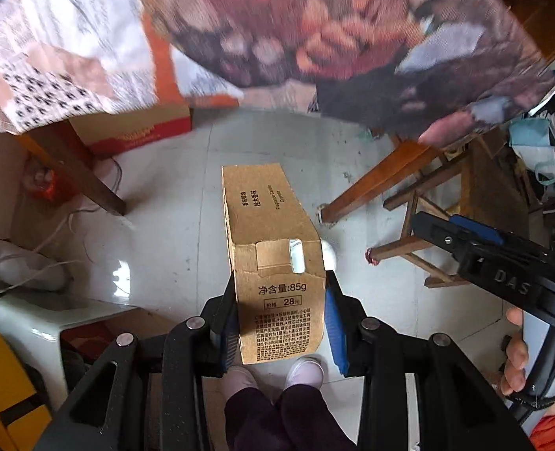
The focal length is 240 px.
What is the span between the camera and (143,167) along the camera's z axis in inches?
27.82

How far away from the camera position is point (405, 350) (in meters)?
0.064

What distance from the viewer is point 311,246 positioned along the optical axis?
0.104 m

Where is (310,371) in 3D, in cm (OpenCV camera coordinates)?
(9.3, 43.2, 62.1)

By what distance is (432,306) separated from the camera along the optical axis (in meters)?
0.816

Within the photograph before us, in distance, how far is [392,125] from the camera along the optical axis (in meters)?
0.241

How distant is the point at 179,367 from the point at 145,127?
0.788 m

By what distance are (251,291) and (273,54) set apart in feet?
0.564

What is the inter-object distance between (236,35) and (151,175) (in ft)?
2.254

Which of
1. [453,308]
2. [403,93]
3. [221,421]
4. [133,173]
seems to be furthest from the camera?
[453,308]

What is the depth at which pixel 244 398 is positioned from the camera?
520mm

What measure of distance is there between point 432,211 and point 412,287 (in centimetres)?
30.2

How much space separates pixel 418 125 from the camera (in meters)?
0.235

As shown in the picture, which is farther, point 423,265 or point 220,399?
point 423,265

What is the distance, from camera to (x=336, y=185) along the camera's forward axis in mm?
842

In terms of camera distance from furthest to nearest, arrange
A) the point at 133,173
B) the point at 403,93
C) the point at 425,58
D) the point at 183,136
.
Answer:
the point at 183,136 > the point at 133,173 > the point at 403,93 > the point at 425,58

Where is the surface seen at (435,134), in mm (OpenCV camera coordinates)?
(201, -114, 244)

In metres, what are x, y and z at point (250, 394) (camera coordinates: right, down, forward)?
(-0.076, 0.457, 0.536)

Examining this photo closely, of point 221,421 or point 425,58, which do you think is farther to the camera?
point 221,421

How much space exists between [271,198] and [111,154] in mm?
830

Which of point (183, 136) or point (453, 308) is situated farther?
point (453, 308)

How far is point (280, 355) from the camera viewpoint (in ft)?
0.362

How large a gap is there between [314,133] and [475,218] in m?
0.668
